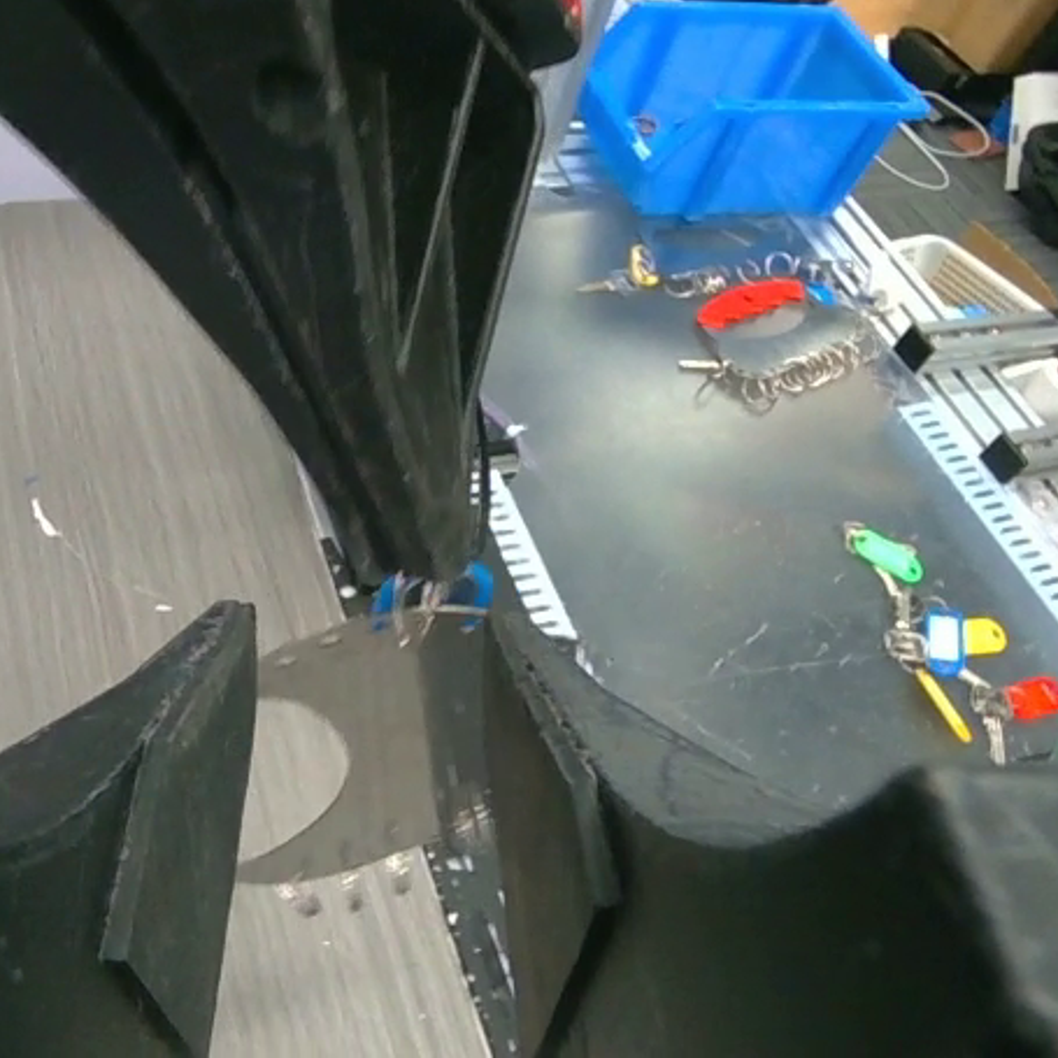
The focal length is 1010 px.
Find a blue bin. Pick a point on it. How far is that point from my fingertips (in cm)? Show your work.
Where the fingertips would meet: at (364, 626), depth ≈ 14.9 cm
Blue bin: at (747, 103), depth ≈ 76.4 cm
Ahead = object depth - fingertip depth = 76.4 - 14.9 = 61.5 cm
Right of the fingertips ≈ 28.3 cm
Down from the fingertips ≈ -32.5 cm
Total distance = sqrt(ahead^2 + right^2 + down^2) = sqrt(61.5^2 + 28.3^2 + (-32.5)^2) = 75.1 cm
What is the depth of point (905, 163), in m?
2.58
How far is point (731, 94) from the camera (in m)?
0.92
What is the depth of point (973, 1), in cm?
277.5
